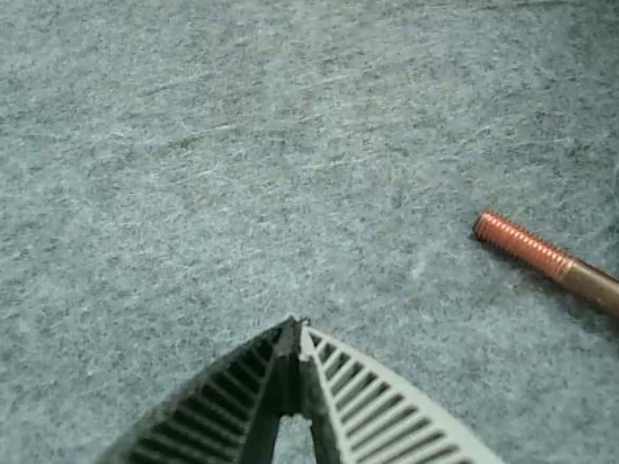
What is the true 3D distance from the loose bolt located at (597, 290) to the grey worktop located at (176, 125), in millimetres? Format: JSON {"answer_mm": 144}
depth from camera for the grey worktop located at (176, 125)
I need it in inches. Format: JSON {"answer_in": 8.2}
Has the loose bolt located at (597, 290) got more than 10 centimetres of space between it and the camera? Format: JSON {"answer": true}
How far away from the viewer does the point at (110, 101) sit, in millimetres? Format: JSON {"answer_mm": 214}
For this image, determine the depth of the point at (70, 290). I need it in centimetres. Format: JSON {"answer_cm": 18.4}
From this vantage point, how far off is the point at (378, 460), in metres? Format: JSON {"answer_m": 0.087}
